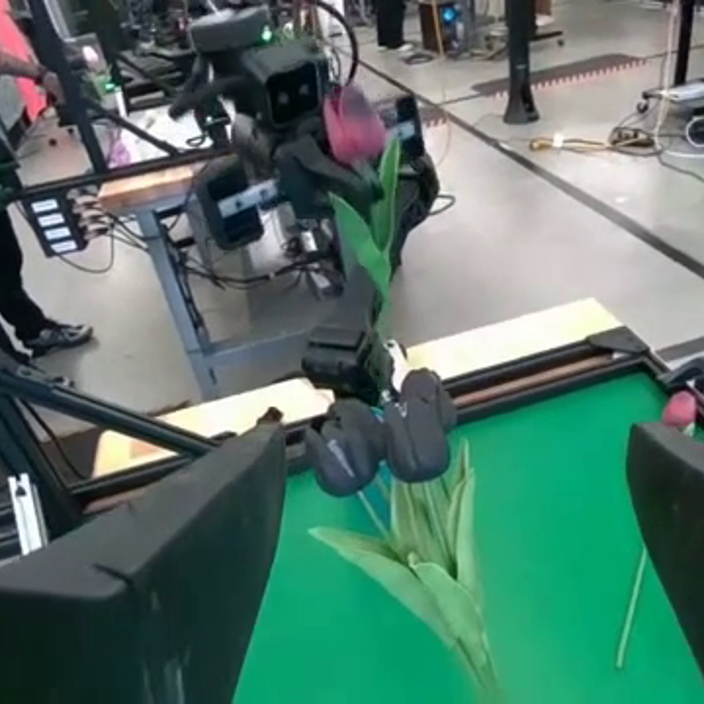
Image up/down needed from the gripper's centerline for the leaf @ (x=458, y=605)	down
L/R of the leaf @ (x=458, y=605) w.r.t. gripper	right
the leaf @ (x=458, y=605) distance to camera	34 cm
